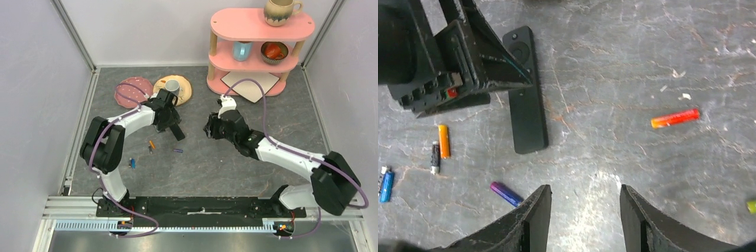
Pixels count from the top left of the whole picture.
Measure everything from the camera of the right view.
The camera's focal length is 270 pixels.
The axial distance from the jaws to the orange battery @ 443,140 is 156 mm.
Distance from the fingertips to the purple battery @ 505,194: 181 mm.
The gap between the jaw tips and the blue battery @ 385,183 is about 355 mm.
The gap between the jaw tips and the red battery @ 675,117 is about 139 mm.
For alignment with the orange battery @ 443,140, the direction of travel is left.
